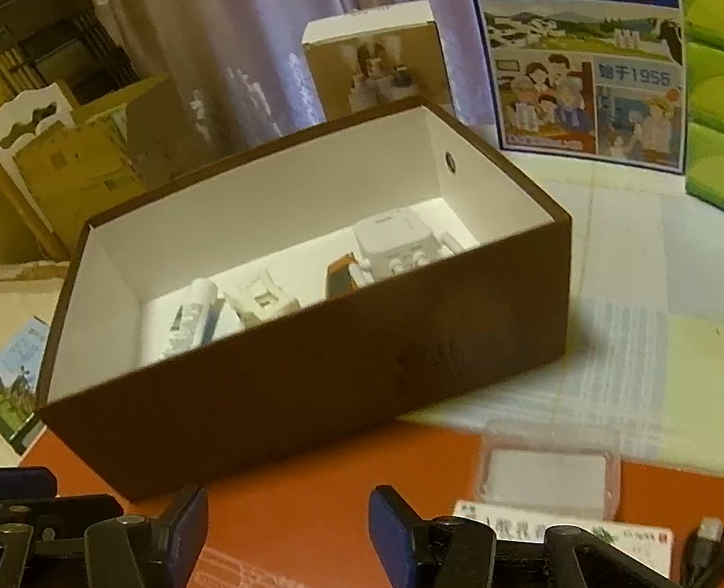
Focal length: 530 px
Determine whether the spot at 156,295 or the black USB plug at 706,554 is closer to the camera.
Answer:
the black USB plug at 706,554
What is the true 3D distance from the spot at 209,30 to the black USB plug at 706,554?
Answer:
1.802 meters
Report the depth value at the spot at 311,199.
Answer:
0.507 meters
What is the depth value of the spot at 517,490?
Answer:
0.293 meters
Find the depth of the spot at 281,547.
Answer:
0.297 meters
